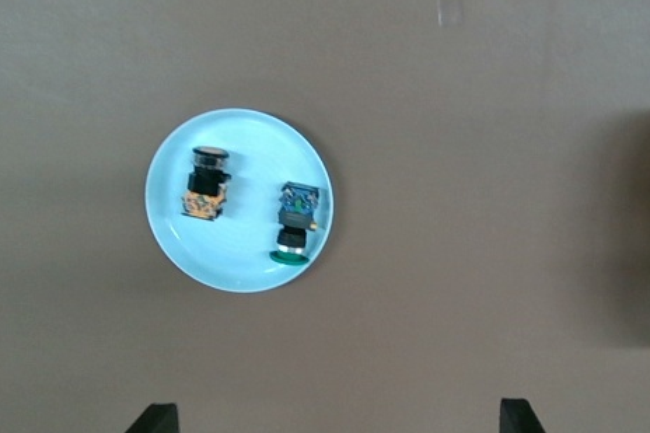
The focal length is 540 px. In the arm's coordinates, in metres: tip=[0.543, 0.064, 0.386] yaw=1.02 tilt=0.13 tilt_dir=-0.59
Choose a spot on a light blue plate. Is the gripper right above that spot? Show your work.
Light blue plate: pixel (224, 252)
Where the gripper would land: (368, 184)
Offset right in the image ~ -0.149 m
Offset up in the image ~ -0.068 m
Image right, in the arm's axes = (cos(yaw), sin(yaw)) = (cos(1.02), sin(1.02)) = (0.523, 0.852)
Image up, in the arm's axes = (-sin(yaw), cos(yaw)) = (-0.852, 0.523)
Move = offset right * image right + offset up * image up = -0.149 * (0.523, 0.852) + (-0.068) * (-0.852, 0.523) = (-0.020, -0.163) m
Target = tip + move = (0.543, 0.064) + (-0.020, -0.163) = (0.523, -0.099) m
Length of the move = sqrt((-0.020)**2 + (-0.163)**2) = 0.164 m
Lined up (within 0.02 m)? 0.164 >= 0.02, so no
